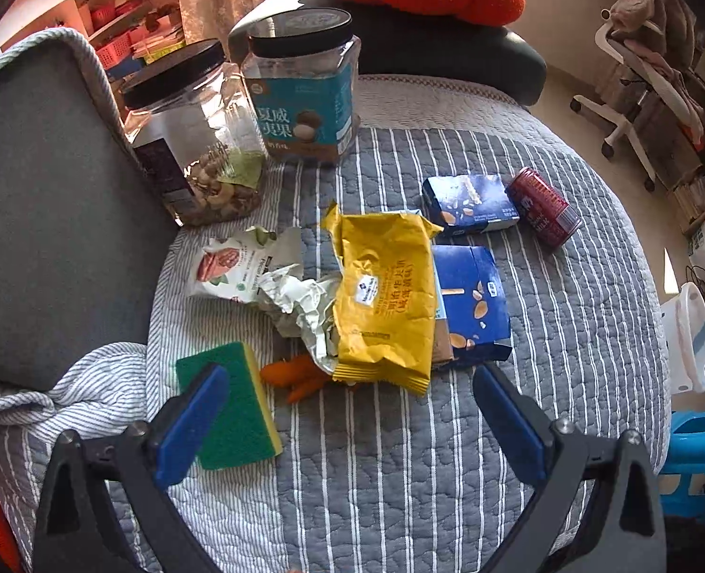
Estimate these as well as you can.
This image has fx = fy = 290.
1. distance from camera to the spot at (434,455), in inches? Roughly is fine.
8 inches
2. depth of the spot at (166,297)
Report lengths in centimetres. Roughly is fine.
23 centimetres
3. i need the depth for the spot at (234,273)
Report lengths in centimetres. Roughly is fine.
22 centimetres
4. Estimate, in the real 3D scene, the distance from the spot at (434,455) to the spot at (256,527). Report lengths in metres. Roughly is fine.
0.16 metres
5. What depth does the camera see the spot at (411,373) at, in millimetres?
154 millimetres
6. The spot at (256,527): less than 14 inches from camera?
yes
